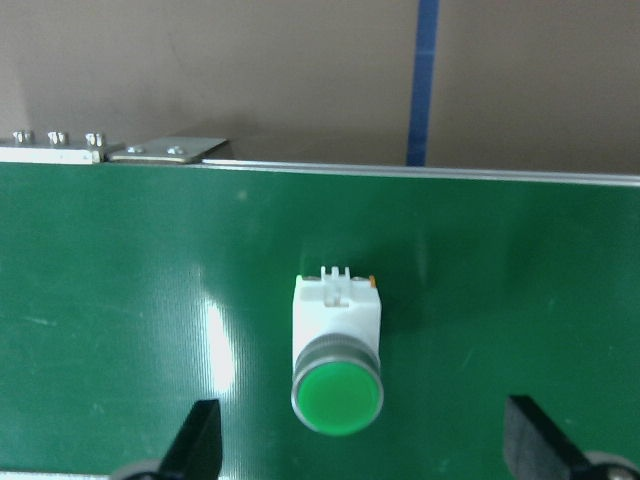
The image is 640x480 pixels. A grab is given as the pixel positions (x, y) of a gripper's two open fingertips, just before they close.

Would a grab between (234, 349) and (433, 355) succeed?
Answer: Yes

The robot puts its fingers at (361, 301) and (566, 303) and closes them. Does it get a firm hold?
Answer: No

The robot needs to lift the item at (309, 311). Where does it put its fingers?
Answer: [[265, 336], [405, 338]]

